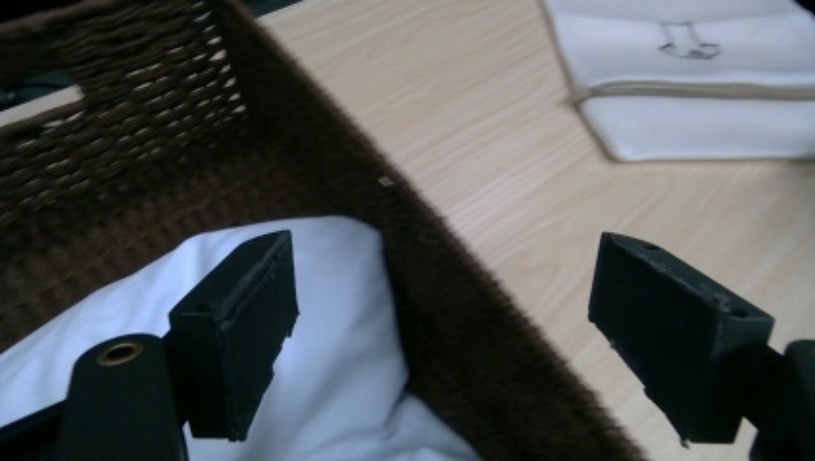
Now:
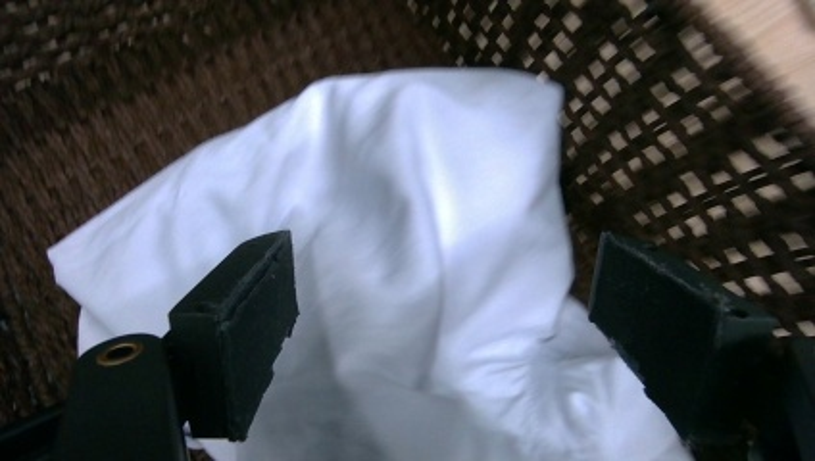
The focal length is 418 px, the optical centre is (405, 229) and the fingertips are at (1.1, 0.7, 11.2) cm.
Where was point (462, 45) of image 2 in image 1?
[330, 190]
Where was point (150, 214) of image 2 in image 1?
[34, 358]
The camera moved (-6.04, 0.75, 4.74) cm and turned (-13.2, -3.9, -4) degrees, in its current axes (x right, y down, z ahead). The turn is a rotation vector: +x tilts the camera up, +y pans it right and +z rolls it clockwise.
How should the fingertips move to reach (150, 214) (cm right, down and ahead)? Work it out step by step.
Match in image 1: (34, 358)
Lens distortion: small
With the camera's turn undone = (34, 358) rotated by (13.2, 3.9, 4) degrees = (89, 231)
Parallax in x = 89 - 150 = -61 px
Pixels from centre = 89 - 405 = -316 px
Depth = (focal length * move right - pixels from centre * move ahead) / parallax = (418 * (-6.04) - (-316) * 4.74) / (-61) = (-2524.72 - (-1497.84)) / (-61) = -1026.88 / (-61) = 16.8 cm
Right of the camera = (x - centre x) * depth / focal length = (150 - 405) * 16.8 / 418 = -10.2 cm
Down from the camera = (y - centre y) * depth / focal length = (214 - 229) * 16.8 / 418 = -0.6 cm
From the fingertips = (right, down, depth) - fingertips = (-10.2, -0.6, 16.8) - (1.1, 0.7, 11.2) = (-11.3, -1.3, 5.6) cm
Is that point where the fingertips would close? no
